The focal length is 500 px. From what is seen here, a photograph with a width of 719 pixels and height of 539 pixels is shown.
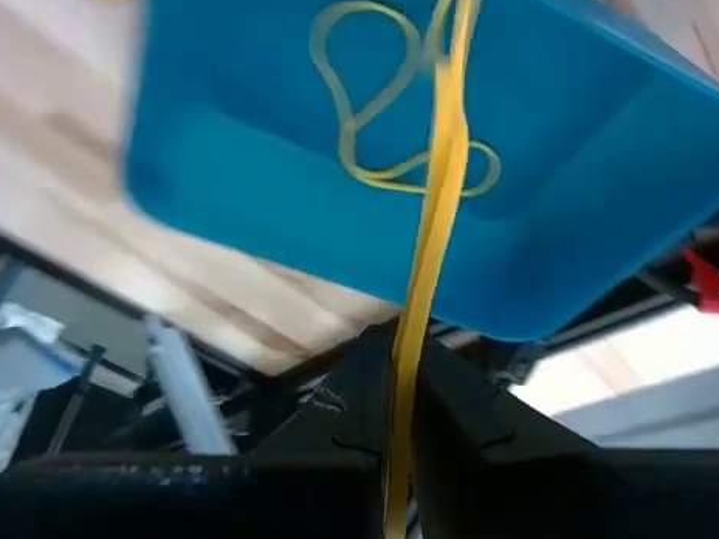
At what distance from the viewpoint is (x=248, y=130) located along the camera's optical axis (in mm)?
227

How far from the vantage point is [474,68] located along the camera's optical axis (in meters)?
0.202

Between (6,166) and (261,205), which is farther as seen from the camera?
(6,166)

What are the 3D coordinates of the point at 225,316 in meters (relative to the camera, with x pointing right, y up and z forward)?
(-0.094, -0.033, 0.351)

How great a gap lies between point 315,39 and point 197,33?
0.147 feet

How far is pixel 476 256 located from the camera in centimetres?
24.3

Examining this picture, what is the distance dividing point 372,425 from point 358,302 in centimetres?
26.1

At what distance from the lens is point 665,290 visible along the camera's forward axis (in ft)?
0.807

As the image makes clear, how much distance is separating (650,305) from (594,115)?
0.130m

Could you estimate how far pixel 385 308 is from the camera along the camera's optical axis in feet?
1.067

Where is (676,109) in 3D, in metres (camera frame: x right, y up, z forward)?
(0.117, 0.059, 0.185)

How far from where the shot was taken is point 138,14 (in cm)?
19.9

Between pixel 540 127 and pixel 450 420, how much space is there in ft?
0.597

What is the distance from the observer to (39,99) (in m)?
0.233

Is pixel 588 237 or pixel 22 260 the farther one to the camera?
pixel 22 260

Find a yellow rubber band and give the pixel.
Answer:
[437,175]

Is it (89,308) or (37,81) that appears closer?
(37,81)

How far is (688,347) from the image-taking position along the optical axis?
12.49 inches
